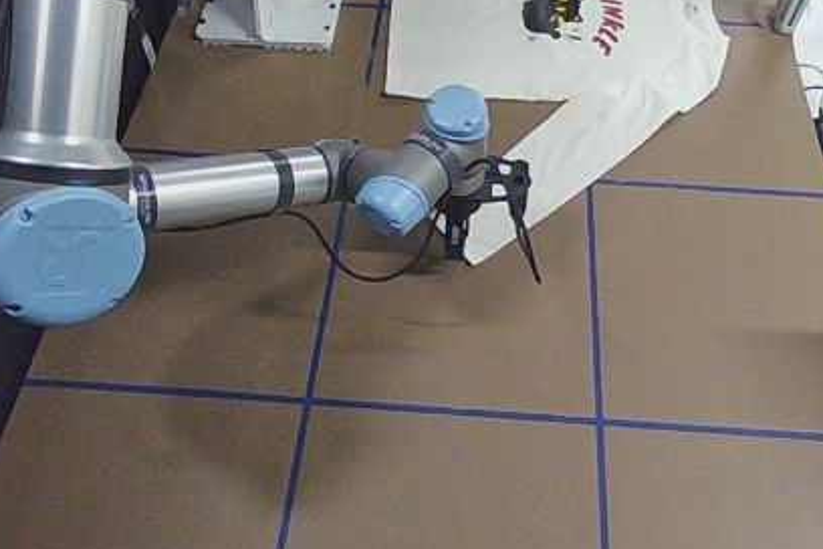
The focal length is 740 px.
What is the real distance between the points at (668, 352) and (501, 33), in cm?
68.3
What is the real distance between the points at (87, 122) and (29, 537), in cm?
63.0
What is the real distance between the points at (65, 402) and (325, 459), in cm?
37.0
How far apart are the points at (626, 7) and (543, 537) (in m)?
1.00
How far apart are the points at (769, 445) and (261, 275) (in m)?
0.75
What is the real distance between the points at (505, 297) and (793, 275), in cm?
44.3
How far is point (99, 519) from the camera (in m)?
0.94
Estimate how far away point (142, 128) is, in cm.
129.6
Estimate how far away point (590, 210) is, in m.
1.20
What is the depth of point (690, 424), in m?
1.00
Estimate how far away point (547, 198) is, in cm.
121.3
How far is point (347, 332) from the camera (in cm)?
108.2
